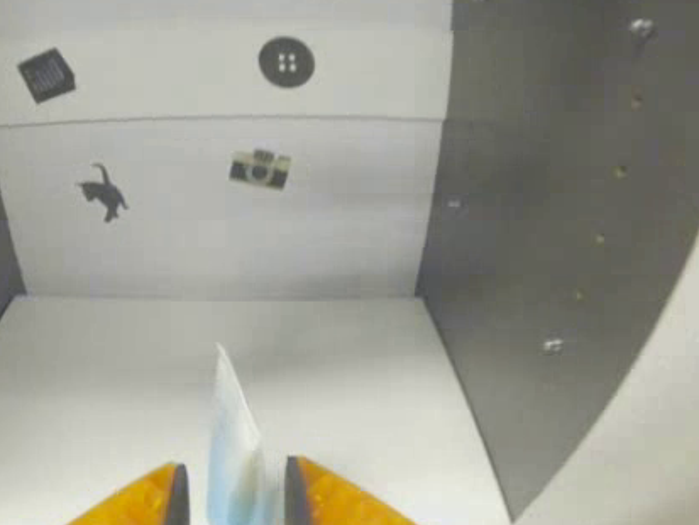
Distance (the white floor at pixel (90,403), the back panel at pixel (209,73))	27 cm
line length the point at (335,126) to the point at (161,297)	22 cm
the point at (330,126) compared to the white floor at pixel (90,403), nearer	the white floor at pixel (90,403)
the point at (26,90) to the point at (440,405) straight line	38 cm
